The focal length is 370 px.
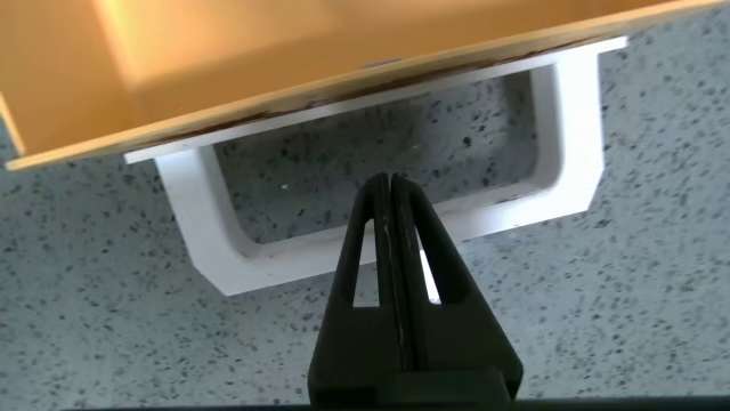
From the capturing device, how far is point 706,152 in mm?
163

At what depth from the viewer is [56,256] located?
6.12 inches

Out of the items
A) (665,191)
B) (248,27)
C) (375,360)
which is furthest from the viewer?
(665,191)

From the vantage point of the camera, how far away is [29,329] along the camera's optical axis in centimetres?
16.1

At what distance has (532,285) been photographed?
0.560 ft

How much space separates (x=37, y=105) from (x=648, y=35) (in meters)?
0.218

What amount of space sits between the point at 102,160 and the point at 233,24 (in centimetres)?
7.7

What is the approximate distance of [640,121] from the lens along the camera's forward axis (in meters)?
0.159

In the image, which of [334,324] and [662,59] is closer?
[334,324]

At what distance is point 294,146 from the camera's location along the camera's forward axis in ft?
0.500

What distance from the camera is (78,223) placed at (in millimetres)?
153

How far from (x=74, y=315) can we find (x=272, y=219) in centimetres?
9.8

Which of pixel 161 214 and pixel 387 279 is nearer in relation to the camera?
pixel 387 279

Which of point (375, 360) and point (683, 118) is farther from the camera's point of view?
point (683, 118)

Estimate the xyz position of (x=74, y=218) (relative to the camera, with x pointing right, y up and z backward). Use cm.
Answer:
(-11.9, -0.6, -15.3)

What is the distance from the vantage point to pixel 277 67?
5.70 inches

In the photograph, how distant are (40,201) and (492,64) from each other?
18.1 cm

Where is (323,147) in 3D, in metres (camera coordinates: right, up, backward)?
(-0.014, 0.023, -0.153)

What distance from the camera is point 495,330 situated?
73 mm

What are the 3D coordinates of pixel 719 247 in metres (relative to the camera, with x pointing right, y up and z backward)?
(0.170, -0.020, -0.172)

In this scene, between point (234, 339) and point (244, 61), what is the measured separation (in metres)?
0.121

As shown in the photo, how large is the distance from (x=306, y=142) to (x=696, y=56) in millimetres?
169

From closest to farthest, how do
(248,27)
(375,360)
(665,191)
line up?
1. (375,360)
2. (248,27)
3. (665,191)
